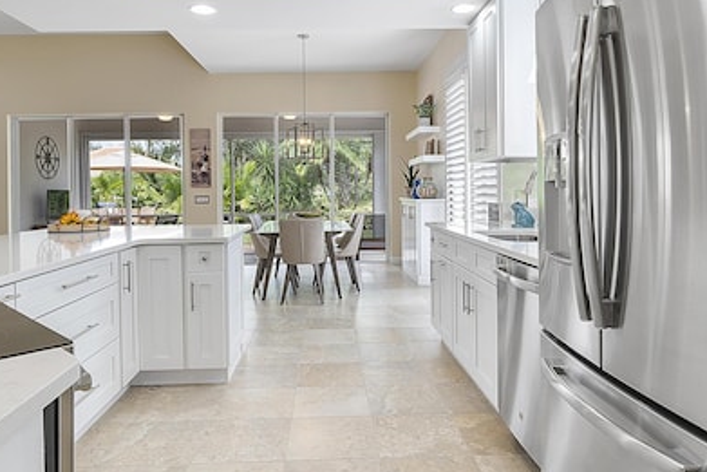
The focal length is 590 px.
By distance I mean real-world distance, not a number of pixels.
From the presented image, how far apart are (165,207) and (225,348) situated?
530 cm

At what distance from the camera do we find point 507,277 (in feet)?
7.91

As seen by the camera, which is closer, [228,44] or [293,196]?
[228,44]

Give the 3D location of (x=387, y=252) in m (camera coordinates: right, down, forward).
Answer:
(0.49, 0.22, 8.49)

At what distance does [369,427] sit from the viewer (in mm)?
2806

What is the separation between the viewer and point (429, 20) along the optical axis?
14.0 feet

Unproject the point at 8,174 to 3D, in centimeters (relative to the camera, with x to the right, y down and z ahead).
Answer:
(-458, -83, 775)

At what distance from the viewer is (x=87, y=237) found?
3.27 metres

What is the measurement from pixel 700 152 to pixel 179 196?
7.73m

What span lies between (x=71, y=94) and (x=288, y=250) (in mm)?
4187

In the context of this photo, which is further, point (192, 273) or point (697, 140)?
point (192, 273)

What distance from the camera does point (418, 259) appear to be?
6.68 meters

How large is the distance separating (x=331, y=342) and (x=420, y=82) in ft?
15.7

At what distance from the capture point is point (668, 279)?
3.73ft

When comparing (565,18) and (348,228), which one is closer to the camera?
(565,18)

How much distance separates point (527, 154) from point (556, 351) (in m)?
2.19

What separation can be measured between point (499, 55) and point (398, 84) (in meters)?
4.69

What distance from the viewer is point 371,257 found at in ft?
29.1

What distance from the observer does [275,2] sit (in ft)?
12.3

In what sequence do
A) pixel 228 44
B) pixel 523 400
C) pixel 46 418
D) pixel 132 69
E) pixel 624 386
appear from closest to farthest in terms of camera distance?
pixel 46 418
pixel 624 386
pixel 523 400
pixel 228 44
pixel 132 69

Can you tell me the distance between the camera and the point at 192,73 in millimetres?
7842

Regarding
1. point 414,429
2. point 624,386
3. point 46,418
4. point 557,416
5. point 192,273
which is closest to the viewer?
point 46,418

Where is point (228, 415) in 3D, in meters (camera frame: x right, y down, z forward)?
(-0.62, 0.88, 2.98)
